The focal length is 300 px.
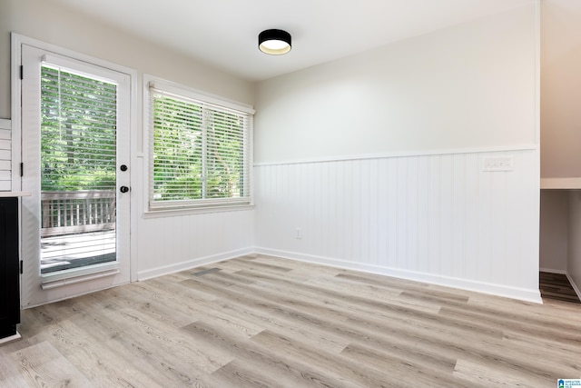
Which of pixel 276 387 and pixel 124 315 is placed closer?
pixel 276 387

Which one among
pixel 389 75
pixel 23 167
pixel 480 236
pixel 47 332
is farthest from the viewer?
pixel 389 75

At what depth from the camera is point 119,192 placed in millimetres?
2979

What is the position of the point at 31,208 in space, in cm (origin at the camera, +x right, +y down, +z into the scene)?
(-207, 12, 241)

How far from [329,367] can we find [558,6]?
3331 mm

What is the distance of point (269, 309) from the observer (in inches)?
94.7

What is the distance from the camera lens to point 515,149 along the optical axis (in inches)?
104

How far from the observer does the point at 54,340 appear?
1900 mm

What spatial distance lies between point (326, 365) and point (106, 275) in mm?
2330

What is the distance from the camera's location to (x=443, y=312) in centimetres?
234

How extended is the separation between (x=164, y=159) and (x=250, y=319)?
2.11 meters

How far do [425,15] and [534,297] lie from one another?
265 cm

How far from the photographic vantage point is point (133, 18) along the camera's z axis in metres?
2.79

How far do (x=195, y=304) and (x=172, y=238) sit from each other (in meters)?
1.23

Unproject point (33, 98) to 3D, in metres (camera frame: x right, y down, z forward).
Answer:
(-2.07, -0.77, 2.43)

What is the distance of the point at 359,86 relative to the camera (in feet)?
11.6

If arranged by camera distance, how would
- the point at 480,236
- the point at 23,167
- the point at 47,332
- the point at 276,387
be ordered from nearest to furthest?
1. the point at 276,387
2. the point at 47,332
3. the point at 23,167
4. the point at 480,236

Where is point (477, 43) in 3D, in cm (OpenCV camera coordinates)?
(174, -141, 281)

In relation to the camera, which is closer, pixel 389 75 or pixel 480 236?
pixel 480 236

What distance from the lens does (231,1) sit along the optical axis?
255 cm

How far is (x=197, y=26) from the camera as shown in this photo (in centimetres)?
295

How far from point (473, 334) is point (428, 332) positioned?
0.90 ft

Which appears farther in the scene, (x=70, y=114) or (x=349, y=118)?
(x=349, y=118)
